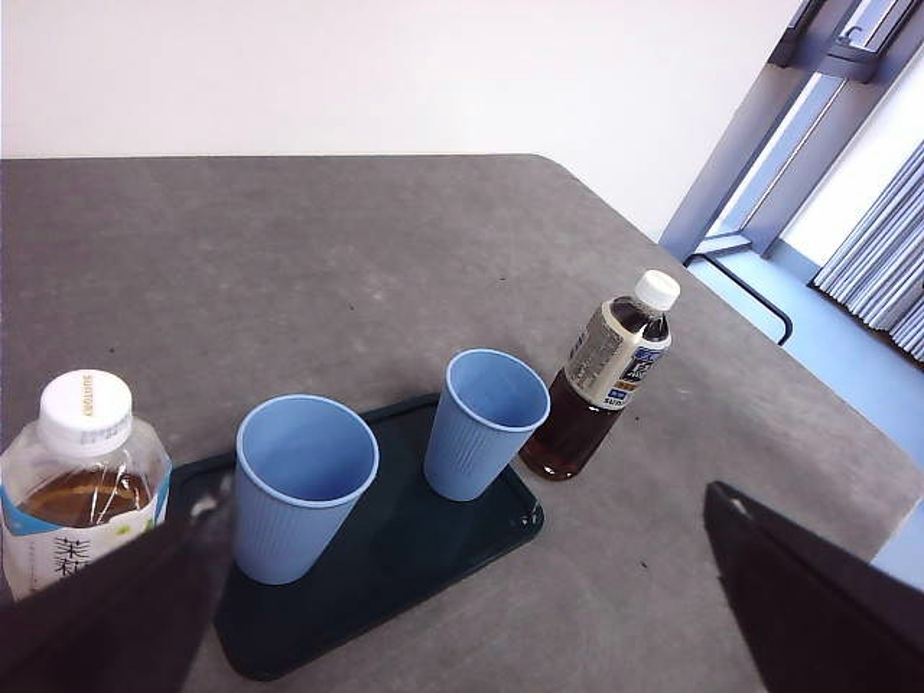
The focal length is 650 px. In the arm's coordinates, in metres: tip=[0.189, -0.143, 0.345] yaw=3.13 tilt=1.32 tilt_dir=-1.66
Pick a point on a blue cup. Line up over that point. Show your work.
Blue cup: pixel (306, 451)
Going straight down, the gripper lands: below the image
Error right in the image ≈ -0.041 m
Error up in the image ≈ 0.231 m
Image right, in the arm's axes = (cos(yaw), sin(yaw)) = (cos(3.13), sin(3.13)) = (-1.000, 0.012)
Image up, in the arm's axes = (-sin(yaw), cos(yaw)) = (-0.012, -1.000)
Move = error right * image right + error up * image up = -0.041 * (-1.000, 0.012) + 0.231 * (-0.012, -1.000) = (0.038, -0.231) m
Goal = tip + move = (0.189, -0.143) + (0.038, -0.231) = (0.227, -0.374) m
Distance to move = sqrt(0.038^2 + (-0.231)^2) = 0.234 m
Lined up before the move (within 0.02 m)? 0.234 >= 0.02, so no
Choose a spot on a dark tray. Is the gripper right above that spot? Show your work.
Dark tray: pixel (409, 542)
Going straight down, the gripper lands: below the image
Error right in the image ≈ 0.049 m
Error up in the image ≈ 0.235 m
Image right, in the arm's axes = (cos(yaw), sin(yaw)) = (cos(3.13), sin(3.13)) = (-1.000, 0.012)
Image up, in the arm's axes = (-sin(yaw), cos(yaw)) = (-0.012, -1.000)
Move = error right * image right + error up * image up = 0.049 * (-1.000, 0.012) + 0.235 * (-0.012, -1.000) = (-0.052, -0.234) m
Goal = tip + move = (0.189, -0.143) + (-0.052, -0.234) = (0.137, -0.377) m
Distance to move = sqrt((-0.052)^2 + (-0.234)^2) = 0.240 m
Lined up (within 0.02 m)? 0.240 >= 0.02, so no
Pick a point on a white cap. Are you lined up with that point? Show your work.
White cap: pixel (84, 410)
Going straight down, the gripper lands: below the image
Error right in the image ≈ -0.117 m
Error up in the image ≈ 0.101 m
Image right, in the arm's axes = (cos(yaw), sin(yaw)) = (cos(3.13), sin(3.13)) = (-1.000, 0.012)
Image up, in the arm's axes = (-sin(yaw), cos(yaw)) = (-0.012, -1.000)
Move = error right * image right + error up * image up = -0.117 * (-1.000, 0.012) + 0.101 * (-0.012, -1.000) = (0.116, -0.102) m
Goal = tip + move = (0.189, -0.143) + (0.116, -0.102) = (0.305, -0.245) m
Distance to move = sqrt(0.116^2 + (-0.102)^2) = 0.154 m
Lined up (within 0.02 m)? 0.154 >= 0.02, so no
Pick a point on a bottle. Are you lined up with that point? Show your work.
Bottle: pixel (624, 340)
Going straight down, the gripper lands: below the image
Error right in the image ≈ 0.162 m
Error up in the image ≈ 0.316 m
Image right, in the arm's axes = (cos(yaw), sin(yaw)) = (cos(3.13), sin(3.13)) = (-1.000, 0.012)
Image up, in the arm's axes = (-sin(yaw), cos(yaw)) = (-0.012, -1.000)
Move = error right * image right + error up * image up = 0.162 * (-1.000, 0.012) + 0.316 * (-0.012, -1.000) = (-0.166, -0.314) m
Goal = tip + move = (0.189, -0.143) + (-0.166, -0.314) = (0.023, -0.457) m
Distance to move = sqrt((-0.166)^2 + (-0.314)^2) = 0.355 m
Lined up (within 0.02 m)? 0.355 >= 0.02, so no
